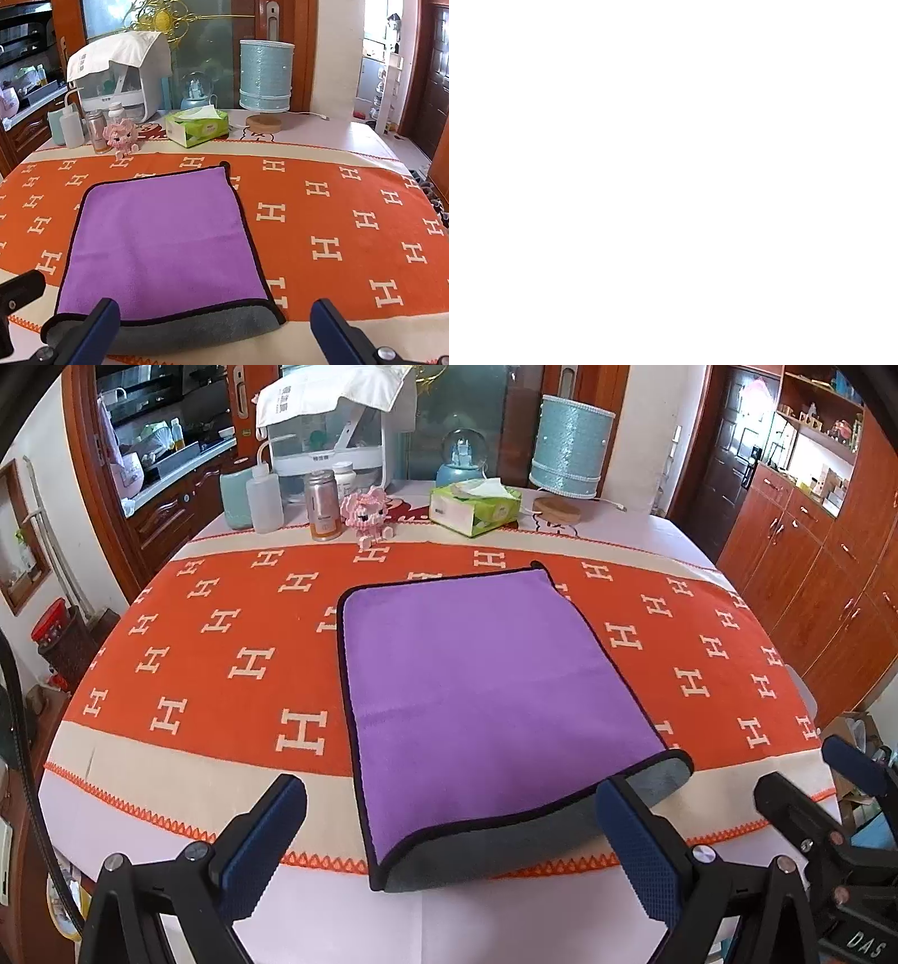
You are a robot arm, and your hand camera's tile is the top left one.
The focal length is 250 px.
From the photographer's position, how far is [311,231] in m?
0.372

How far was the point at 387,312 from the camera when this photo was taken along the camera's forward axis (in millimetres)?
248

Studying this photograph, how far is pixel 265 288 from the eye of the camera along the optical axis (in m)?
0.290

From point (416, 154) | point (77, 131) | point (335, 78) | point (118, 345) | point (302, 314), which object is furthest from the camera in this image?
point (416, 154)

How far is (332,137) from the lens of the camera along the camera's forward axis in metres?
0.660

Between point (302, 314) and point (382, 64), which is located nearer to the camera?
point (302, 314)

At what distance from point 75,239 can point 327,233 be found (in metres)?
0.410

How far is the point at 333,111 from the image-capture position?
2.594 ft

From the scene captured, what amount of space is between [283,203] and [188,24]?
26.26 inches

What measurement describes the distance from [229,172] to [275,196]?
0.368 feet

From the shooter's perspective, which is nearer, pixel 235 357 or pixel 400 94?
pixel 235 357

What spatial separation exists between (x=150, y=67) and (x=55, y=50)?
2.134 metres

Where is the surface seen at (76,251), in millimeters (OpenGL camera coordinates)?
(-232, -100, -335)

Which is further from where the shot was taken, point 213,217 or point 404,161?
point 404,161

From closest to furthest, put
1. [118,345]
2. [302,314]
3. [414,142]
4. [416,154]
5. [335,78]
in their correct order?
[118,345] → [302,314] → [335,78] → [416,154] → [414,142]

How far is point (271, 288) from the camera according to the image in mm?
294

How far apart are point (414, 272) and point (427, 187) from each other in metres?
1.975

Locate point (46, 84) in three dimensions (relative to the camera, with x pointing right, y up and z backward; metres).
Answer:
(-1.350, 0.851, -1.505)

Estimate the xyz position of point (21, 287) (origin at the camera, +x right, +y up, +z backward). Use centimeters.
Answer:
(-11.9, -5.5, -10.2)

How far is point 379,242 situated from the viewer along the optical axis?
35.1 centimetres

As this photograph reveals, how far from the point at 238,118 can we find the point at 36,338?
725 millimetres

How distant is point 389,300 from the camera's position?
26.4 cm

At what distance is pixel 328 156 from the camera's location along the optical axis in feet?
1.864
